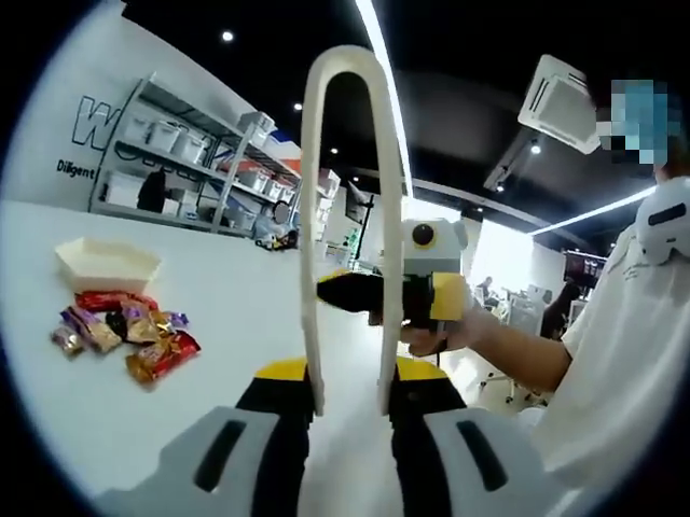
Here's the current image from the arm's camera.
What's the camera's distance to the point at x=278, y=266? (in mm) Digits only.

829

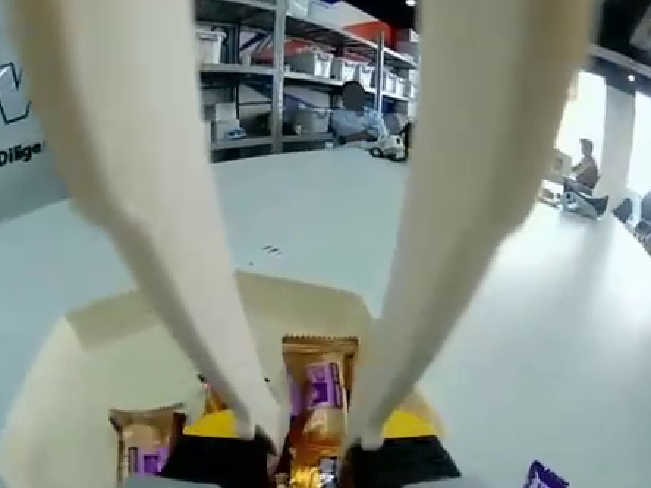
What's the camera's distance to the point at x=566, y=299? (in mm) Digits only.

260

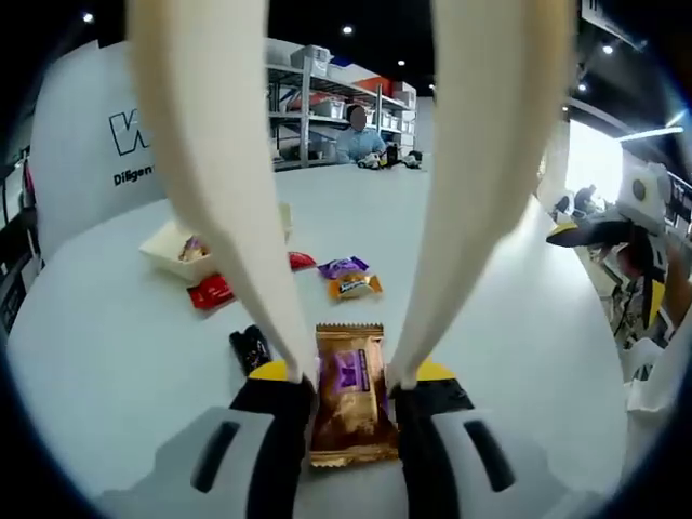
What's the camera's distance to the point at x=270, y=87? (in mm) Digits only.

2077

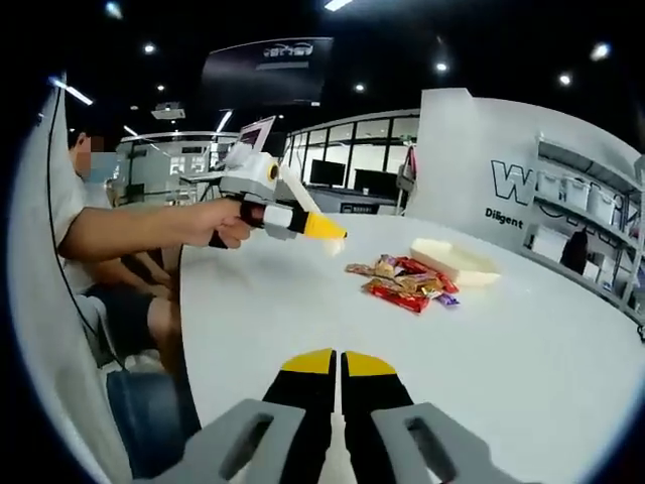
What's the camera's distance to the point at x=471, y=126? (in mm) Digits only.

1933

